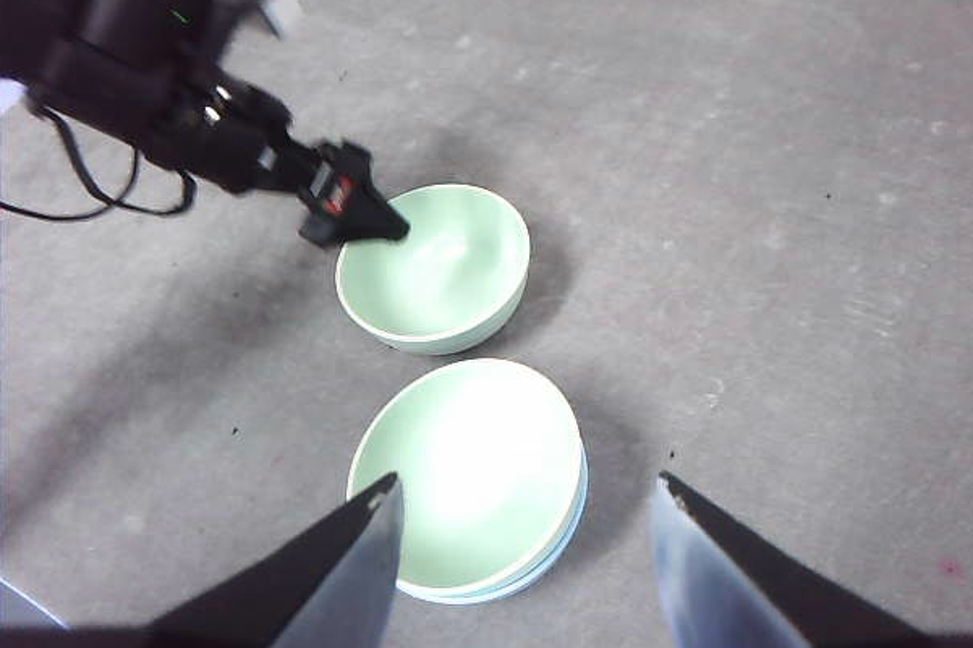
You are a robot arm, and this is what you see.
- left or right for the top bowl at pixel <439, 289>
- left
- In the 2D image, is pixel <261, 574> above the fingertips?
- no
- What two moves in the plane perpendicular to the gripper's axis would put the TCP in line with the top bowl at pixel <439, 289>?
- left: 2.6 in, down: 3.1 in
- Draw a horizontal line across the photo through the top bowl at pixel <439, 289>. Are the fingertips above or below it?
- below
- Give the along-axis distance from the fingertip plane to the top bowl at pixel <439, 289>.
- 15.9 in
